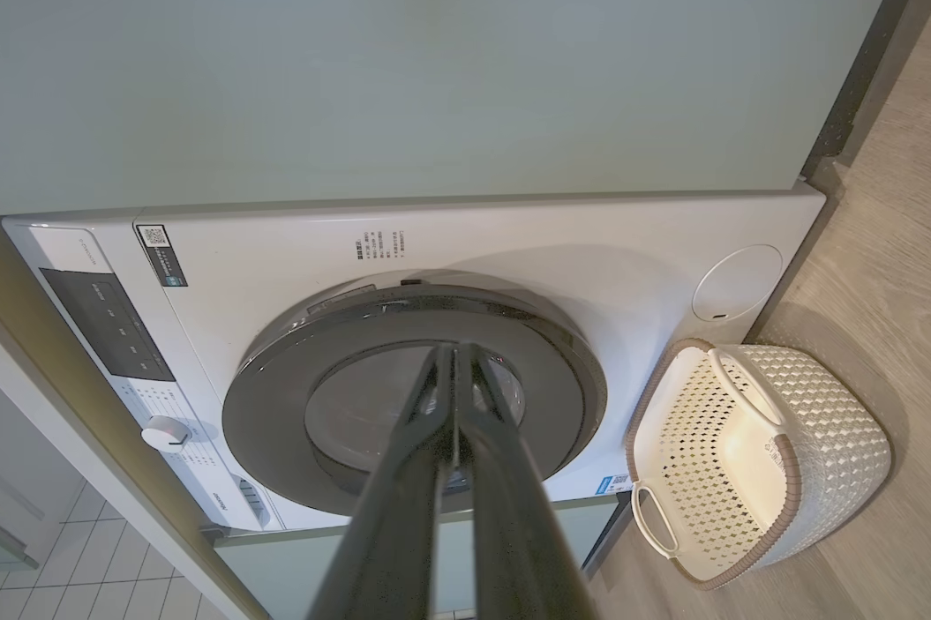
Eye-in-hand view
Which side border of the image, left or right, has more space between it and the basket located at <757, 444>? -> Left.
Looking at a transparency of this image from its reverse side, is the basket located at <757, 444> to the right or left? -> Left.
